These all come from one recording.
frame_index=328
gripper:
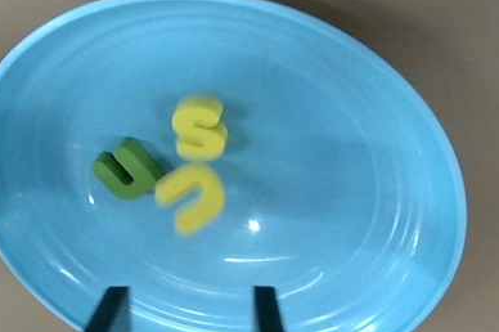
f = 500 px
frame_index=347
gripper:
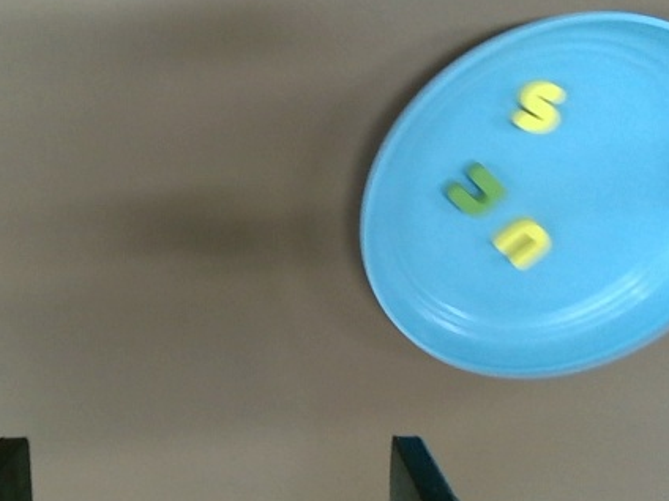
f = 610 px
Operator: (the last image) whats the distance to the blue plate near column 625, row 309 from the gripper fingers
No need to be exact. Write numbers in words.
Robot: Twenty-eight centimetres
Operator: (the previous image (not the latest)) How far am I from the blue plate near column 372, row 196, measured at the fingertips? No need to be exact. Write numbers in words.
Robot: Nine centimetres
